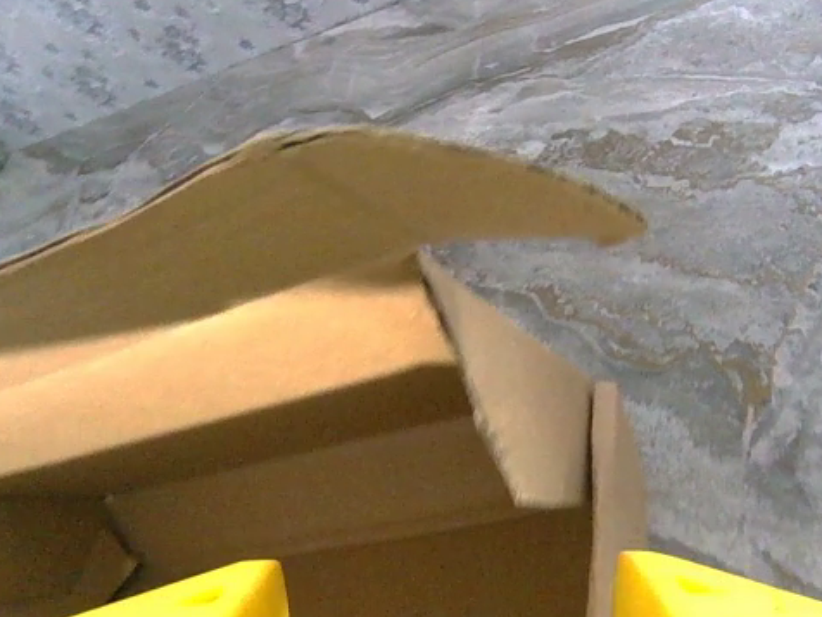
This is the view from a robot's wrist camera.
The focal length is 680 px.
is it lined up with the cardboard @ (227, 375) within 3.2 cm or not No
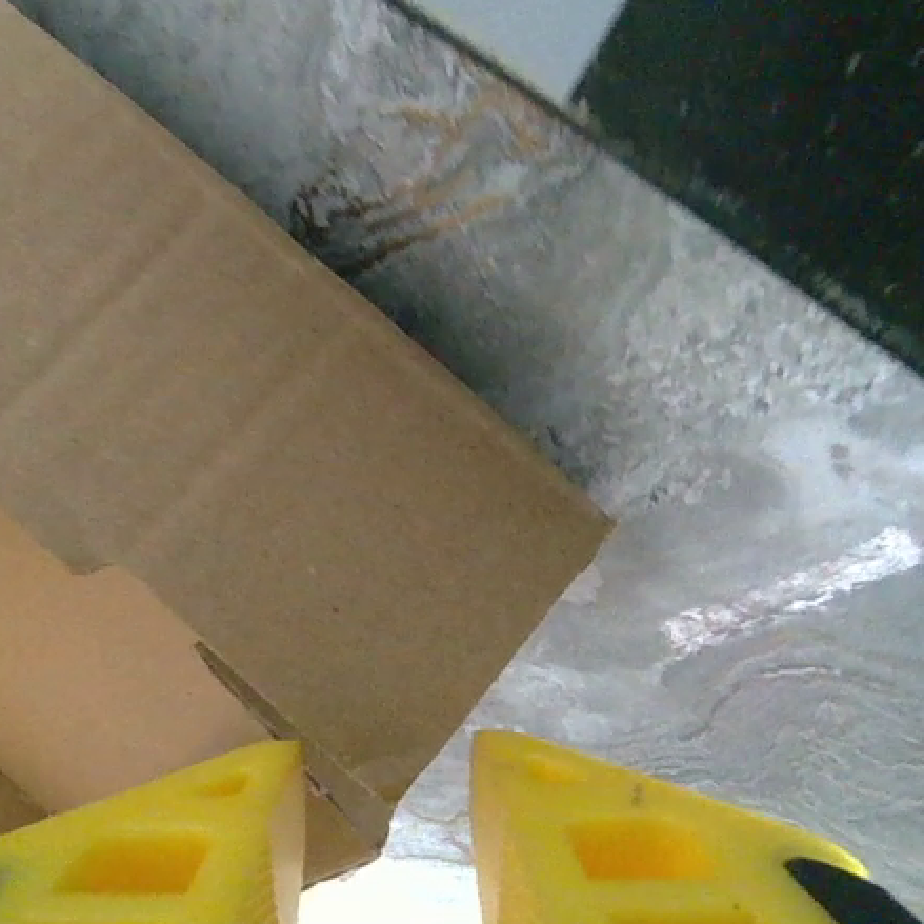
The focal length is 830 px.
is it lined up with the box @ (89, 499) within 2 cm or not No
